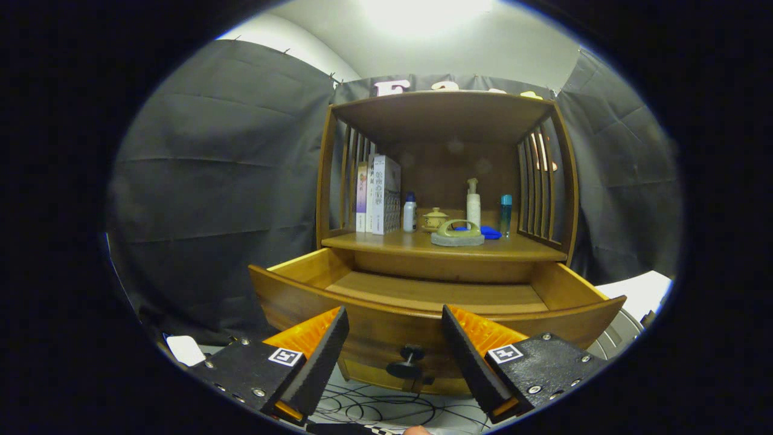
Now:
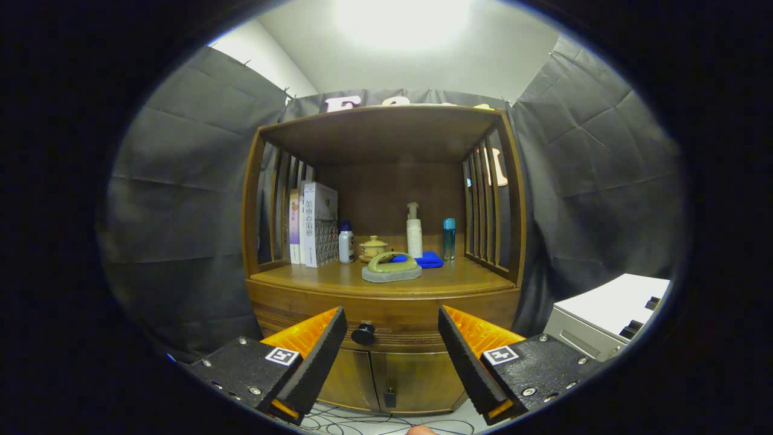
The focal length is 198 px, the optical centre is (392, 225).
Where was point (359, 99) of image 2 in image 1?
[408, 83]
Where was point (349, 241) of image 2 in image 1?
[414, 211]
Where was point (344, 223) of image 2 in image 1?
[409, 195]
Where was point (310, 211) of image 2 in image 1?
[380, 181]
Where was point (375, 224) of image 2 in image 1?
[436, 197]
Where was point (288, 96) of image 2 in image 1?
[335, 81]
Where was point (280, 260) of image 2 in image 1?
[346, 228]
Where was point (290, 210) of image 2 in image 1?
[358, 181]
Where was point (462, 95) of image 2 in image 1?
[508, 82]
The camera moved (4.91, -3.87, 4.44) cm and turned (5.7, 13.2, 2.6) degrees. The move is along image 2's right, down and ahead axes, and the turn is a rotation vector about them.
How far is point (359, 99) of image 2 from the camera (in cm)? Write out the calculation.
Same point in image 1: (408, 83)
Lens distortion: too large to triangulate
Depth ≈ 116.6 cm
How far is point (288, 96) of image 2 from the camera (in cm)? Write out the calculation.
Same point in image 1: (335, 81)
Lens distortion: too large to triangulate
Depth ≈ 106.7 cm
